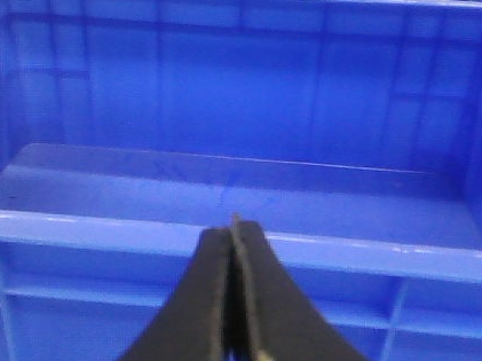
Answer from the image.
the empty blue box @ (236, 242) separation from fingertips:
1.6 centimetres.
